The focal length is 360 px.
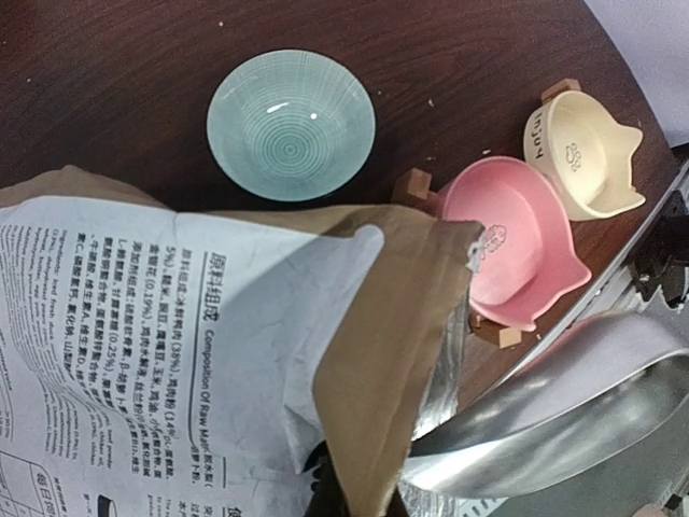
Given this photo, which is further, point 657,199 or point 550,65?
point 657,199

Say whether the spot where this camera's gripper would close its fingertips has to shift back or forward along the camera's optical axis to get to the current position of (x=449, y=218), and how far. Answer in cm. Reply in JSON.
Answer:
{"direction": "forward", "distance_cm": 17.4}

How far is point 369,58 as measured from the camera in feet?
0.952

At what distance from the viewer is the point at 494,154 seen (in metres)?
0.314

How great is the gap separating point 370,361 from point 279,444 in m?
0.041

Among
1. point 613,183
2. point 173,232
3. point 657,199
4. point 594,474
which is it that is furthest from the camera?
point 657,199

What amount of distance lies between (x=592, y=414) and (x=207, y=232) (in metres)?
0.127

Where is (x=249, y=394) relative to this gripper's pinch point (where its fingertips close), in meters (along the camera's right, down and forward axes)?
(-0.031, -0.017, 0.004)

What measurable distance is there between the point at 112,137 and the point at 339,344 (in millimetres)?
278

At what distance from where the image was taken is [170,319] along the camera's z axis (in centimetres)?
9.3

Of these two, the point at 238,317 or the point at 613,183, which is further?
the point at 613,183

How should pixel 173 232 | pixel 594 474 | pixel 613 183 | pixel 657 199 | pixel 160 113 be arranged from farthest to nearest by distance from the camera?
pixel 657 199
pixel 594 474
pixel 613 183
pixel 160 113
pixel 173 232

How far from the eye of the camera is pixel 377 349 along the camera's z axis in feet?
0.270

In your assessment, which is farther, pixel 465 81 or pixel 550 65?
pixel 550 65

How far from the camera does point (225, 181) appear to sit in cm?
26.1

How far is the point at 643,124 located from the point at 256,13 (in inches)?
20.62

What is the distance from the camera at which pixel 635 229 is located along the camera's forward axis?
36.3 centimetres

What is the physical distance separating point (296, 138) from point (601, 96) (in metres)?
0.403

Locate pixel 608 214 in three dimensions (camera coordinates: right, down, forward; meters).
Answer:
(0.239, -0.051, 0.281)

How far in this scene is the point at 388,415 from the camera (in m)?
0.071

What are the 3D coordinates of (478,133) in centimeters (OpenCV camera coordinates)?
(11.7, -12.8, 31.1)

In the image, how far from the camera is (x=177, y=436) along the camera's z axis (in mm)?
92

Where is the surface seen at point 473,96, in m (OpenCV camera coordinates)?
(0.116, -0.168, 0.312)

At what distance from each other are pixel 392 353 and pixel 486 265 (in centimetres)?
22.2

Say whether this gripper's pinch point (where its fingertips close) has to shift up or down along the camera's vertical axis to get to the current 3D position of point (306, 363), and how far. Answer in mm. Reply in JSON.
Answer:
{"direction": "up", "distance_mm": 28}

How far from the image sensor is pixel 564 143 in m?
0.303

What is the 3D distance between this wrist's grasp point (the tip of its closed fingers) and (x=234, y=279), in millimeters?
61
